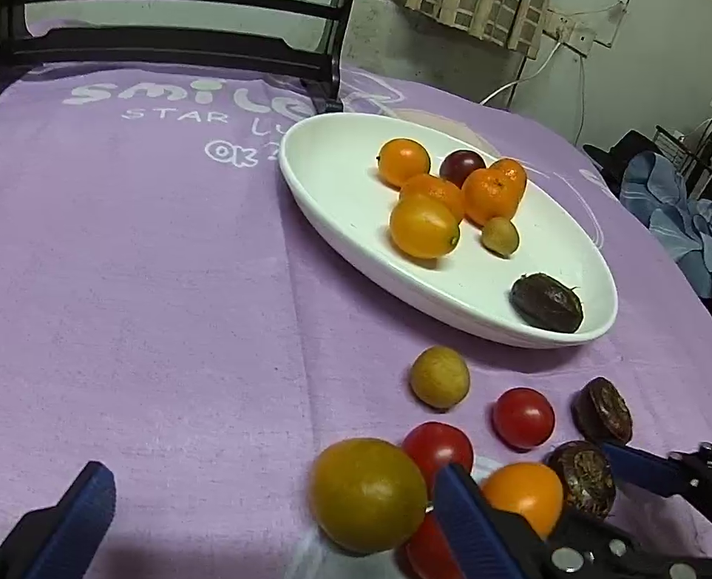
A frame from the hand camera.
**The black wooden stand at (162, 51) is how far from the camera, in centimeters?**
It's about 38.4 centimeters away.

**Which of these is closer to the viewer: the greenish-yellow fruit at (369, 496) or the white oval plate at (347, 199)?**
The greenish-yellow fruit is in front.

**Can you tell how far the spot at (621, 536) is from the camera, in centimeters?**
I'd estimate 13.7 centimeters.

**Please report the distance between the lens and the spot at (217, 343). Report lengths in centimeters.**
It's 18.5 centimeters away.

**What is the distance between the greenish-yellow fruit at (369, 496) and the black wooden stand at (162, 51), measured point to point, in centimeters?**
It's about 44.2 centimeters.

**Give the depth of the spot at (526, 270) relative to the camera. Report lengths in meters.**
The spot at (526, 270) sits about 0.319 meters away.

